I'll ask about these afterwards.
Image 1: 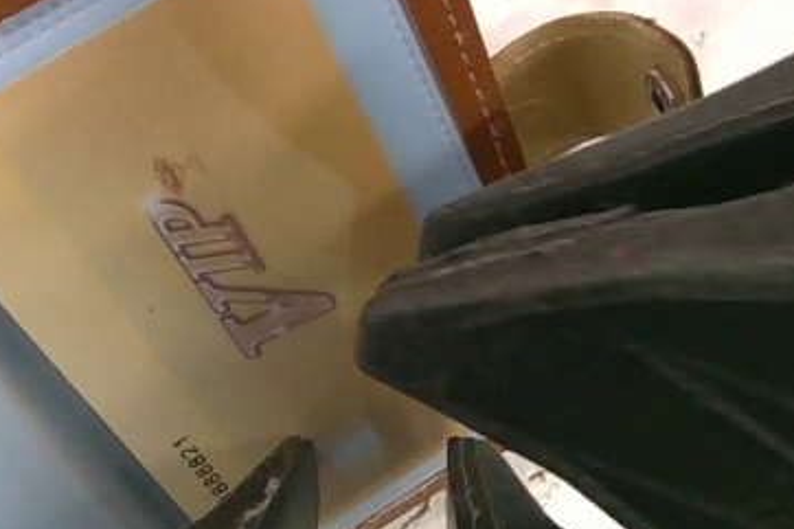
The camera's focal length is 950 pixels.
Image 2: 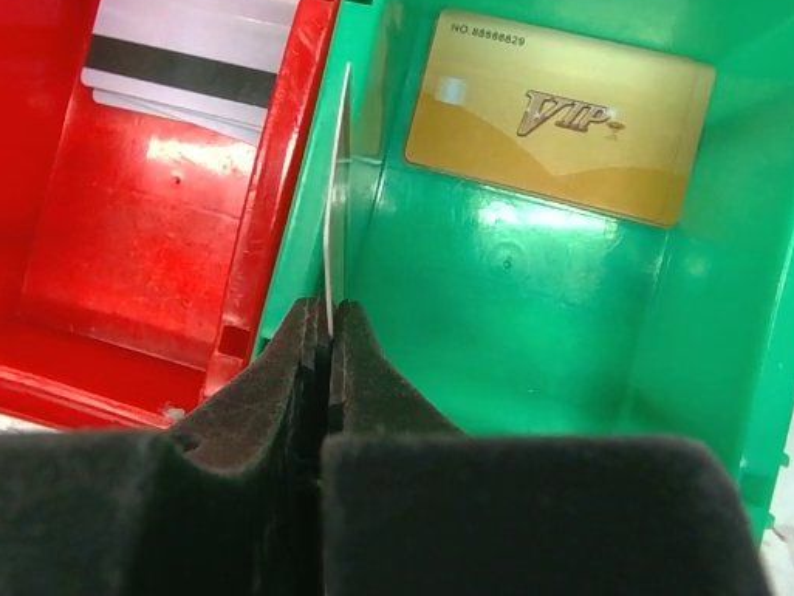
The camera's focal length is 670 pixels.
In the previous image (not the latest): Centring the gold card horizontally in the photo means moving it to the right.
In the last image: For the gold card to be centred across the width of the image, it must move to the left.
